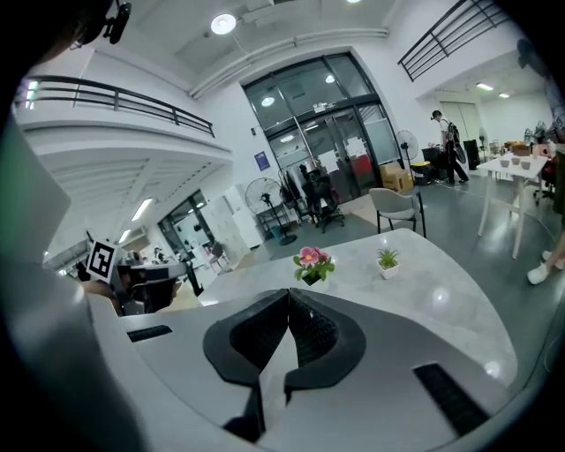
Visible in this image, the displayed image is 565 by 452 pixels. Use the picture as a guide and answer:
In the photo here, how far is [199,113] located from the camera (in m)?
2.628

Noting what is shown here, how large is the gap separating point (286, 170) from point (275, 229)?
145.7 cm

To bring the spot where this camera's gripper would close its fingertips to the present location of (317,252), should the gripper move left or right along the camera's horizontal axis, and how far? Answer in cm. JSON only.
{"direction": "right", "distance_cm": 9.0}

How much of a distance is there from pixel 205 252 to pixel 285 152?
4.275 metres

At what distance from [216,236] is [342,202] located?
150.23 inches

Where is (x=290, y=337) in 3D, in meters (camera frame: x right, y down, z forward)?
(0.000, 0.307, 0.300)

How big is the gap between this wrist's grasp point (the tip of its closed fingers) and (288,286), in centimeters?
43.8

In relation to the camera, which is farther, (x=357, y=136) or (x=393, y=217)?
(x=357, y=136)

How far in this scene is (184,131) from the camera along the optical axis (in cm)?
166.8

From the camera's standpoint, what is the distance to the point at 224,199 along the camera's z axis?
10.833 ft

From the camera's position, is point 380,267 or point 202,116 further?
point 202,116

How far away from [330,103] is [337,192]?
252.7 cm

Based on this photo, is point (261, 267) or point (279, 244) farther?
point (279, 244)

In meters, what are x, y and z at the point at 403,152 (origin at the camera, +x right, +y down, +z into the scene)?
(3.212, -2.070, 2.828)

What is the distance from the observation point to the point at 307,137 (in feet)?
10.550

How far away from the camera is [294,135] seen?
3217mm

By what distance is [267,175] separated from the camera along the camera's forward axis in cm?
335.7

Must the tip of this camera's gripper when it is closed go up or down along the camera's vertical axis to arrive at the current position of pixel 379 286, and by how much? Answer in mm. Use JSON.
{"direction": "down", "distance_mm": 127}

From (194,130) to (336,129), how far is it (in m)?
3.597

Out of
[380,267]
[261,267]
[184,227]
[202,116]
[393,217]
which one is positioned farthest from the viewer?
[184,227]

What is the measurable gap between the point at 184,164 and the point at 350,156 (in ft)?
13.963

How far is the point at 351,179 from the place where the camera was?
346.5 centimetres

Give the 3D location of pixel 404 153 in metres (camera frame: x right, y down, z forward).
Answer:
(3.217, -2.017, 2.773)

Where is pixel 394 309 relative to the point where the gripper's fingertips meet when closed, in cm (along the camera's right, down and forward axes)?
(26.3, 15.5, 13.9)

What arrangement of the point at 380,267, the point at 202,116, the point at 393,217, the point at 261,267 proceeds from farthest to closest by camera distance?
1. the point at 202,116
2. the point at 393,217
3. the point at 261,267
4. the point at 380,267

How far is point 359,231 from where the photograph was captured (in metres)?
2.005

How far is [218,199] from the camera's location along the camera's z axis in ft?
10.758
